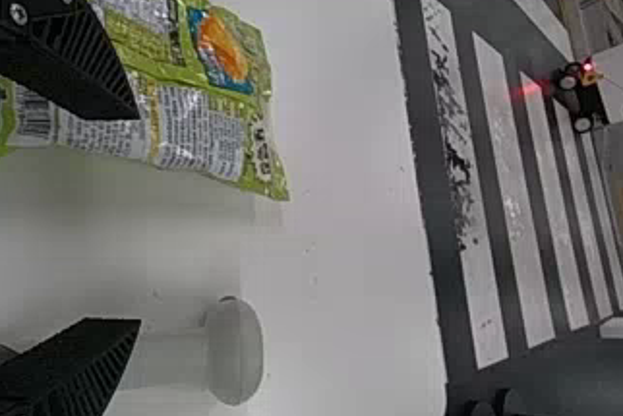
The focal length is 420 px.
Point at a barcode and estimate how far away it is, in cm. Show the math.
Pixel: (35, 126)
Edges: (18, 112), (51, 112)
Apparent size = 51 - 18 = 33 px
True size ≈ 1.7 cm
Depth = focal length * true size / apparent size = 420 * 1.7 / 33 = 21.6 cm
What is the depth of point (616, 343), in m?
4.137
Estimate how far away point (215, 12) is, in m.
0.333
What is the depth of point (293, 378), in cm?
36.4
